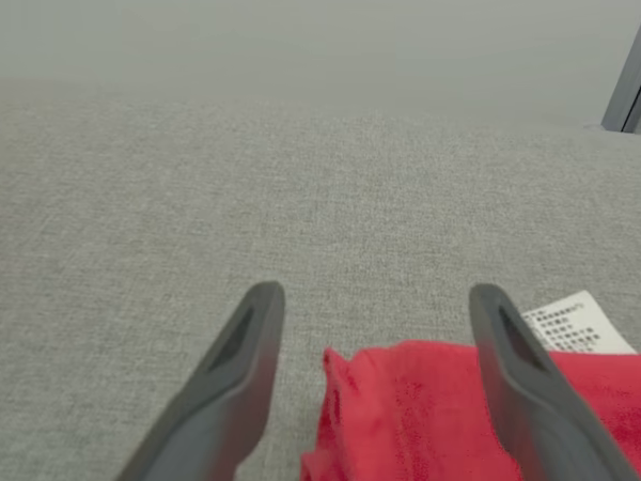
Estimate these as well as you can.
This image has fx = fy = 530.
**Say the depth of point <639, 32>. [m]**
0.528 metres.

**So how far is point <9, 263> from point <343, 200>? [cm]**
12.6 centimetres.

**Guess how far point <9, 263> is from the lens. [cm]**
19.8 centimetres.

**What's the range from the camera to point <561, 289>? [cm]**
18.3 centimetres.

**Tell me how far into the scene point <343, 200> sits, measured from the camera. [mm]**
231 millimetres.

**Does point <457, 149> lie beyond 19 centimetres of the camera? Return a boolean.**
True

